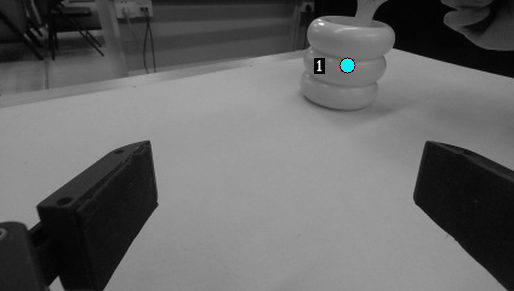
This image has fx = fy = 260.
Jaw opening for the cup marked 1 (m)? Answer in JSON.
{"result_m": 0.099}
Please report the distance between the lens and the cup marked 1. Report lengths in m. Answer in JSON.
{"result_m": 0.304}
